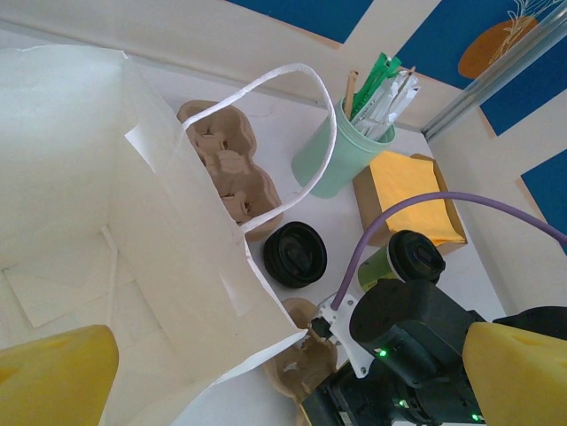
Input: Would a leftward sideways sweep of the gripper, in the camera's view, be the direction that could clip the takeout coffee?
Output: no
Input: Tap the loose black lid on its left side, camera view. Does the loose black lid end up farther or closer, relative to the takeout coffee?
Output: closer
